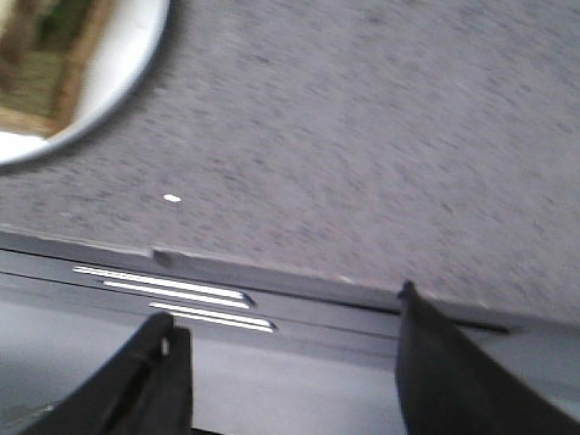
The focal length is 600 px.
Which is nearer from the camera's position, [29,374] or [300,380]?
[300,380]

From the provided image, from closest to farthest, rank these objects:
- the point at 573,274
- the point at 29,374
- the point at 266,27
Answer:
1. the point at 573,274
2. the point at 266,27
3. the point at 29,374

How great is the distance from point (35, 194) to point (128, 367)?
0.24 m

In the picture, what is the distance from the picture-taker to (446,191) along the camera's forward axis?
0.950 ft

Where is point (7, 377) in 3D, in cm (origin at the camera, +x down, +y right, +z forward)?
(28.0, -49.7, 107.3)

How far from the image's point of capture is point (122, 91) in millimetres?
295

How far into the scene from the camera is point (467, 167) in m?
0.29

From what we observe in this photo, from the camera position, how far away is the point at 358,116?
0.30 m

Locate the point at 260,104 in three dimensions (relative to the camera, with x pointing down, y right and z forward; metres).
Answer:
(-0.059, -0.016, 0.309)

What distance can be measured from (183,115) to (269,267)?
9.3 centimetres

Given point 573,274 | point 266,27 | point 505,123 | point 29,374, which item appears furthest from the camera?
point 29,374

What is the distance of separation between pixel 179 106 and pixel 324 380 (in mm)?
760

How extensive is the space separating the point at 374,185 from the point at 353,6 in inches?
4.05

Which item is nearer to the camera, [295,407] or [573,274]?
[573,274]

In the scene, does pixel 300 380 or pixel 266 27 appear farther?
pixel 300 380

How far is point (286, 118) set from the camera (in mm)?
306

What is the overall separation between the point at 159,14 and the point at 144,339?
0.807 ft

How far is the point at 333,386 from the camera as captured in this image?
0.99 meters

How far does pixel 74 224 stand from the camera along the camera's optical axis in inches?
11.72

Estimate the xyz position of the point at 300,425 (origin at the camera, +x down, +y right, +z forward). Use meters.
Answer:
(0.331, 0.016, 0.980)

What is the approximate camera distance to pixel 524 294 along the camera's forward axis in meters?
0.27

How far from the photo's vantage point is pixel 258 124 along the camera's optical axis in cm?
30.6

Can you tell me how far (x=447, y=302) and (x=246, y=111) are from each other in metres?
0.14
